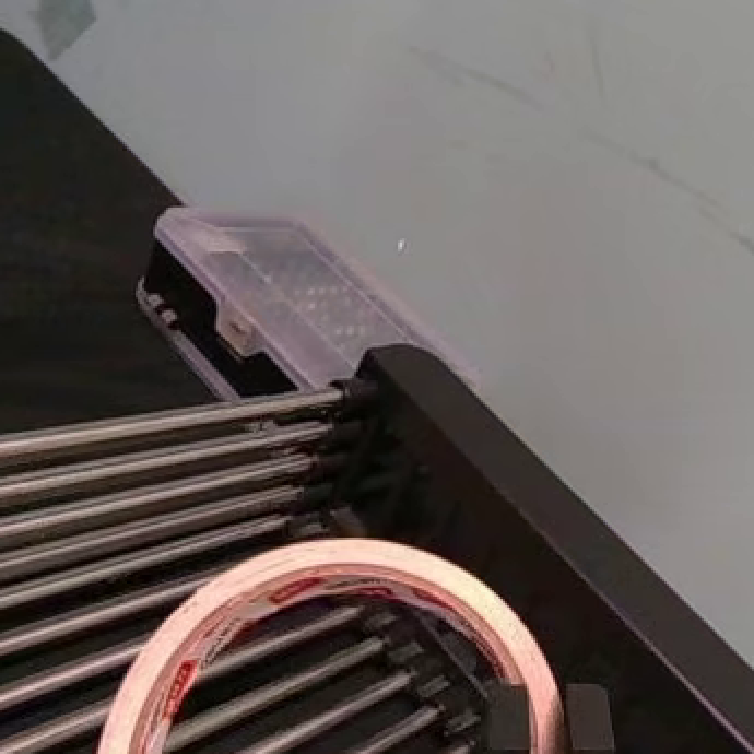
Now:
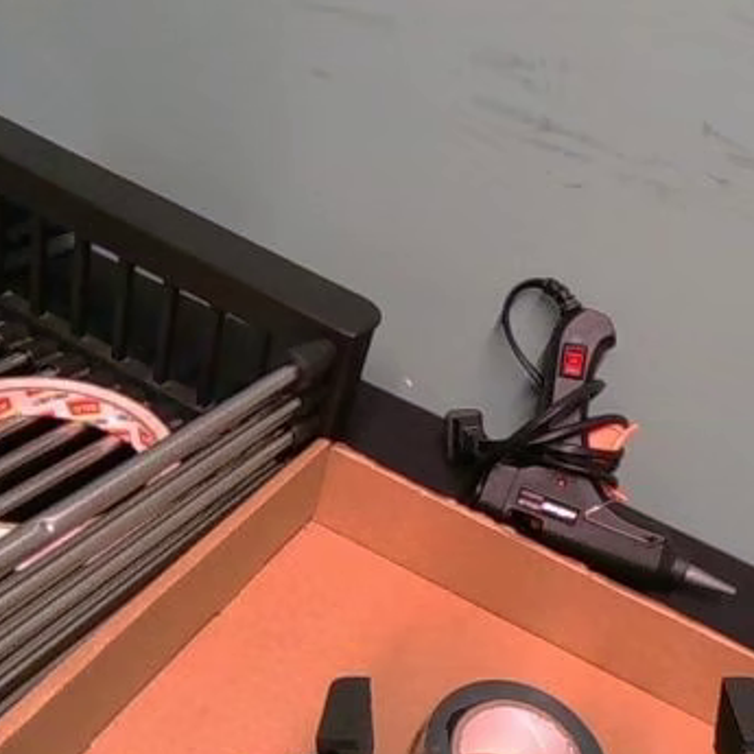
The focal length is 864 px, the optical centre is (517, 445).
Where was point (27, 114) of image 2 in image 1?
[437, 320]
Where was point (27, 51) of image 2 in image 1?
[463, 263]
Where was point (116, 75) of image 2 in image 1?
[552, 317]
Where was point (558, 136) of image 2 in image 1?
out of view
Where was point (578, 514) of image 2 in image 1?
out of view
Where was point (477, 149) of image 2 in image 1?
out of view
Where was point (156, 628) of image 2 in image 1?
out of view
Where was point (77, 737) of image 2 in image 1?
out of view
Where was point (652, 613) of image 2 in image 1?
out of view
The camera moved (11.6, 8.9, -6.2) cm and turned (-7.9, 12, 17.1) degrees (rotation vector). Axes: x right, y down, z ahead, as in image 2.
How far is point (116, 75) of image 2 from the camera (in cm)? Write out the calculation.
Match in image 1: (552, 317)
Lens distortion: small
Without the rotation = (552, 317) rotated by (7.9, -12, -17.1) degrees = (310, 212)
Parallax in x = 310 - 116 = 194 px
Pixels from centre = 310 - 517 = -207 px
Depth = (focal length * move right - pixels from centre * move ahead) / parallax = (864 * 11.6 - (-207) * (-6.2)) / 194 = (10022.4 - 1283.4) / 194 = 8739 / 194 = 45.0 cm
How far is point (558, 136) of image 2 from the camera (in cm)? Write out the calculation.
Match in image 1: out of view, so can't triangulate
Estimated depth ~ 37.4 cm
